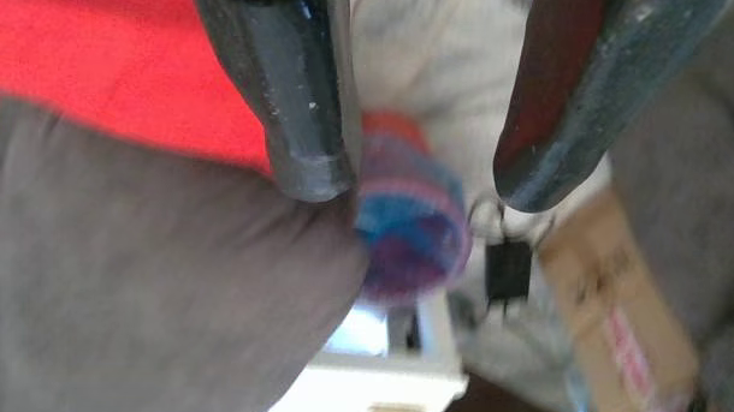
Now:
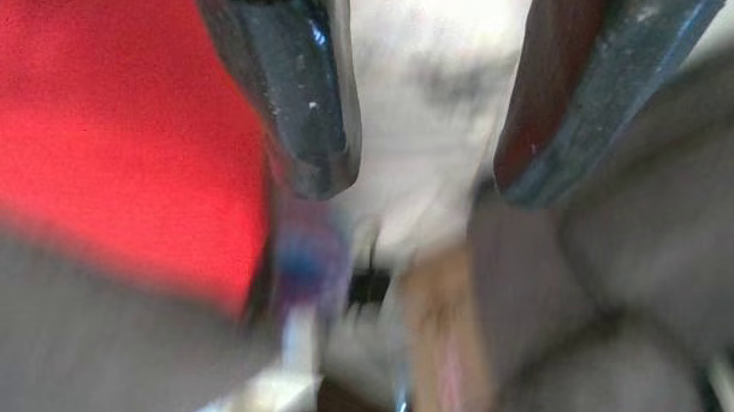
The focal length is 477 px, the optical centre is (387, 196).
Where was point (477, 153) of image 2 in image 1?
hidden
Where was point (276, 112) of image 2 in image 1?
on the gripper
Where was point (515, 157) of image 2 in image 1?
on the gripper
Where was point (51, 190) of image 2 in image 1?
[25, 25]
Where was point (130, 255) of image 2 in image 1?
[148, 124]
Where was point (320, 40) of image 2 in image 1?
on the gripper
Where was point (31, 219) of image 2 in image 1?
[35, 93]
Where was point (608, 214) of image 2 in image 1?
out of view
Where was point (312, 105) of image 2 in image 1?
on the gripper
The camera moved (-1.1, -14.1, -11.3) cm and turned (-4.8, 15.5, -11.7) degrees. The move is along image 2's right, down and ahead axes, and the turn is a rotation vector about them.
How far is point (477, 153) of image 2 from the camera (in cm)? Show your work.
Match in image 1: hidden, so can't triangulate
Depth ≈ 99.8 cm
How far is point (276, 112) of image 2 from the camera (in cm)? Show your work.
Match in image 1: it moves with the camera, so can't triangulate
Depth ≈ 6.5 cm
